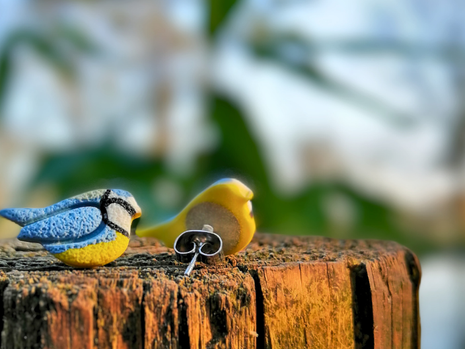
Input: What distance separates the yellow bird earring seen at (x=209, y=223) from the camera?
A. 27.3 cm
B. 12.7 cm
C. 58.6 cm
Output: B
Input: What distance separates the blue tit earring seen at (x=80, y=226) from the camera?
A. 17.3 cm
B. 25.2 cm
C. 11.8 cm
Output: C
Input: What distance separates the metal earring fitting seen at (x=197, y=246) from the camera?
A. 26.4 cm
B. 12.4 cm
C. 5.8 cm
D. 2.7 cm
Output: B
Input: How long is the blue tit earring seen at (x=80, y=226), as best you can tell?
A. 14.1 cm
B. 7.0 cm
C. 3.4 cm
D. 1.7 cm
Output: D
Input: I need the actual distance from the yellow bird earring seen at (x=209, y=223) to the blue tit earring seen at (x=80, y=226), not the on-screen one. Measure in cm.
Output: 1.8 cm
